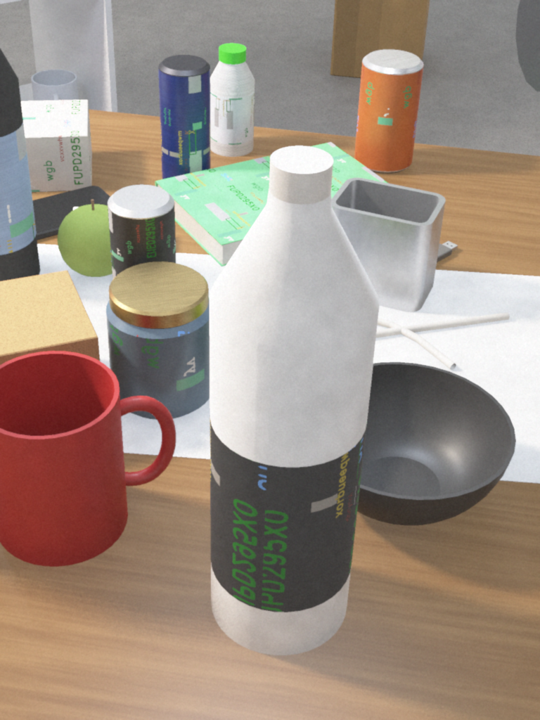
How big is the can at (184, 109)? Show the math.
Real size ≈ 12.1 cm
Edges: (183, 54), (187, 173)
Apparent size = sqrt((187 - 183)^2 + (173 - 54)^2) = 119 px
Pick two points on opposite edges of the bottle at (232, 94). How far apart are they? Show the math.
Real size ≈ 12.4 cm
Edges: (232, 43), (232, 156)
Apparent size = 156 - 43 = 113 px
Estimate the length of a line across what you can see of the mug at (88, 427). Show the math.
Real size ≈ 13.6 cm
Edges: (88, 356), (88, 559)
Apparent size = 559 - 356 = 203 px
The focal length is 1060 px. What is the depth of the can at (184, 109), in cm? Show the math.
Distance from the camera = focal length * real size / apparent size = 1060 * 12.1 / 119 = 107.8 cm
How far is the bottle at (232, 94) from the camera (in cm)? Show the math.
Distance from the camera = focal length * real size / apparent size = 1060 * 12.4 / 113 = 116.3 cm
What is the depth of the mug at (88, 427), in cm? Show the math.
Distance from the camera = focal length * real size / apparent size = 1060 * 13.6 / 203 = 71.0 cm
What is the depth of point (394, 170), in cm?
118.4
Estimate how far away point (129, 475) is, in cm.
73.0
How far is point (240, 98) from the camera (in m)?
1.173
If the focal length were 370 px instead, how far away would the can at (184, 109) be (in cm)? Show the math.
Distance from the camera = focal length * real size / apparent size = 370 * 12.1 / 119 = 37.6 cm
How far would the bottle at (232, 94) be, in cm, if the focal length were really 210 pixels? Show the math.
Distance from the camera = focal length * real size / apparent size = 210 * 12.4 / 113 = 23.0 cm
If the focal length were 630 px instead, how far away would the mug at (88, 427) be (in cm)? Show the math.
Distance from the camera = focal length * real size / apparent size = 630 * 13.6 / 203 = 42.2 cm
